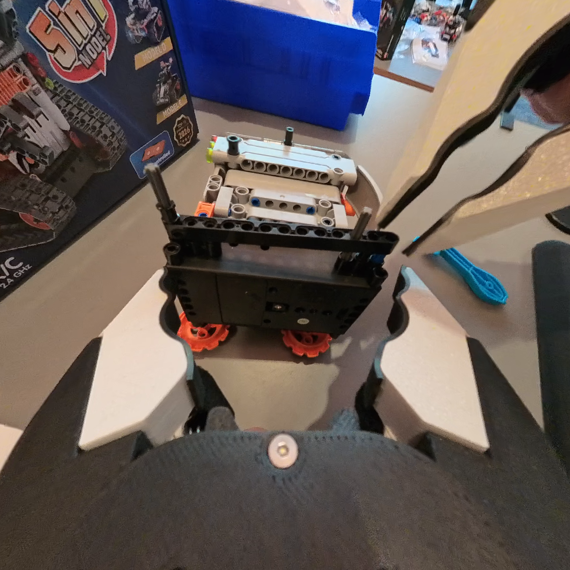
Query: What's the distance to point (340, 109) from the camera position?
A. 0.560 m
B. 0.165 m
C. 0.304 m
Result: C
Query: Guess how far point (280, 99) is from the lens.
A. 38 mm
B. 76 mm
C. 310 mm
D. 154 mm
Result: C
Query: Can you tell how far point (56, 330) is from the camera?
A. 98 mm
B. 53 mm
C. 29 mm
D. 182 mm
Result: D
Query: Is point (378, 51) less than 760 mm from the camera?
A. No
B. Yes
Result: A
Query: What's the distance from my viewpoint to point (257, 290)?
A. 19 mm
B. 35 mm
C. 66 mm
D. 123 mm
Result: D
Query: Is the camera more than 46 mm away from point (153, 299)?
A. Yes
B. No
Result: A
